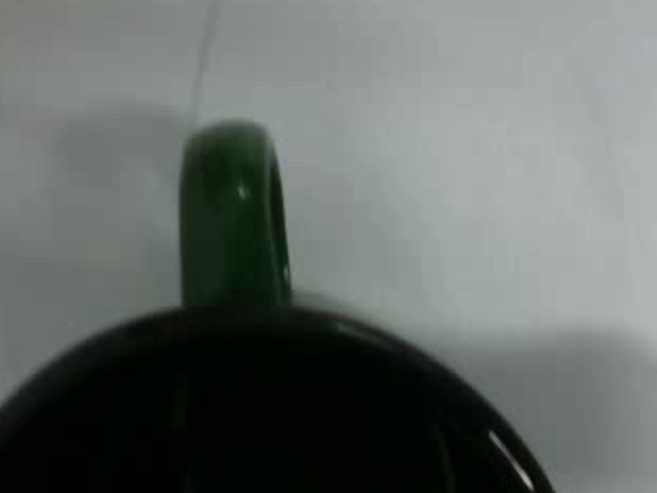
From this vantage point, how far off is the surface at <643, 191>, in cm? roughly 24.3 cm
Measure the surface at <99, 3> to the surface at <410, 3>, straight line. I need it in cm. roughly 5.7 cm
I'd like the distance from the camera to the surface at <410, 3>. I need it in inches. roughly 9.3 in
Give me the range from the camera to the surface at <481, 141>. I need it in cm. roughly 24.1 cm
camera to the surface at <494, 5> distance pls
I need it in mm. roughly 238 mm
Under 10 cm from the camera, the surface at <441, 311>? no
